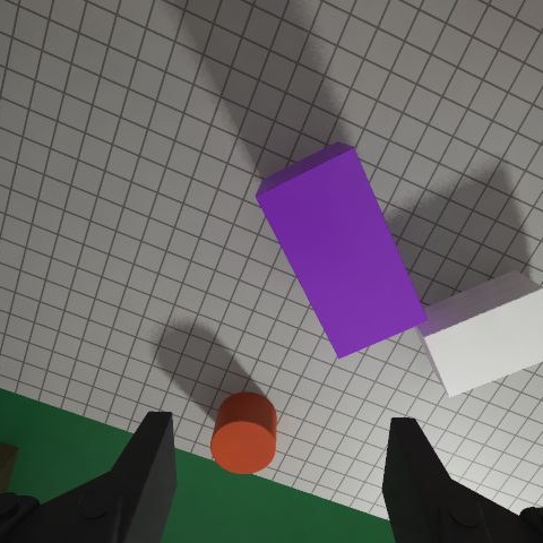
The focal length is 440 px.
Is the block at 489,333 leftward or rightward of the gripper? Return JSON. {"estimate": "right"}
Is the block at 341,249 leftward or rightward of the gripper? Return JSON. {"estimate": "right"}
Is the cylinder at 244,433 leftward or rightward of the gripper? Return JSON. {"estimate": "left"}
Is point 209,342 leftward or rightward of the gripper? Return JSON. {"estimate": "left"}
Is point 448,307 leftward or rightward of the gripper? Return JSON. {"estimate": "right"}
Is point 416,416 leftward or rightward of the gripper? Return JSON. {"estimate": "right"}
